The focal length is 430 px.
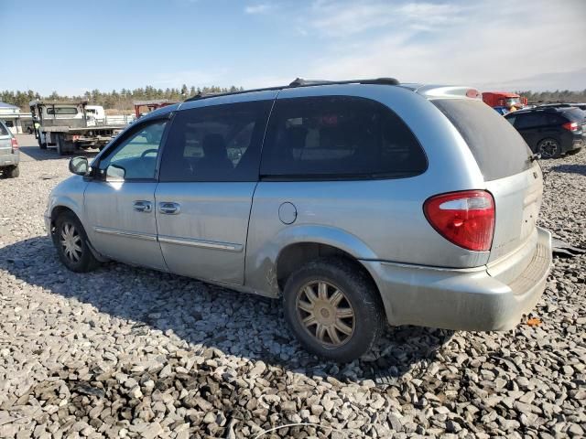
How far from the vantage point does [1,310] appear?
4062 mm

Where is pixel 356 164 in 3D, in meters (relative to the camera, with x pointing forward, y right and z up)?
(2.82, 0.42, 0.36)

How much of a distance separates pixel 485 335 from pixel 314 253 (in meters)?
1.51

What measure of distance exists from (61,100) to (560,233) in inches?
877

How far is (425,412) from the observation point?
2.55 meters

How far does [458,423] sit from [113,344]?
2531 millimetres

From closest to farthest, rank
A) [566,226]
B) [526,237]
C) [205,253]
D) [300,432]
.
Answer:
[300,432] < [526,237] < [205,253] < [566,226]

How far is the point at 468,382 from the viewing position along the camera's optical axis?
9.23 feet

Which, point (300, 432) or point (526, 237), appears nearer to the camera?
point (300, 432)

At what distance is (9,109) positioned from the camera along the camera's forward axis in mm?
45250

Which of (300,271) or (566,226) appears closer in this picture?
(300,271)

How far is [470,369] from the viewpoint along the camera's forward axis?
2951 millimetres

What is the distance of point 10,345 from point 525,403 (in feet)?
12.2

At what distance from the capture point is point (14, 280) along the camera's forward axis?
4.81 m

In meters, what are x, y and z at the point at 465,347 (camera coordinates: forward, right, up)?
(3.21, 1.28, -0.95)

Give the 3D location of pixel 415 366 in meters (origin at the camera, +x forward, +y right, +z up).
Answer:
(3.02, 0.85, -1.03)

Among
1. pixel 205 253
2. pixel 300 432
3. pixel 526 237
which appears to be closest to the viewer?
pixel 300 432

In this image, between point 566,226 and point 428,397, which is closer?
point 428,397

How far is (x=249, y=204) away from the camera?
323 cm

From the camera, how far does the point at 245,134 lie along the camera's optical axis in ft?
11.2

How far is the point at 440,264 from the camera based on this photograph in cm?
251

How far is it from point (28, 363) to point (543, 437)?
3.38 metres

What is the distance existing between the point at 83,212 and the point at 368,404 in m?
3.54
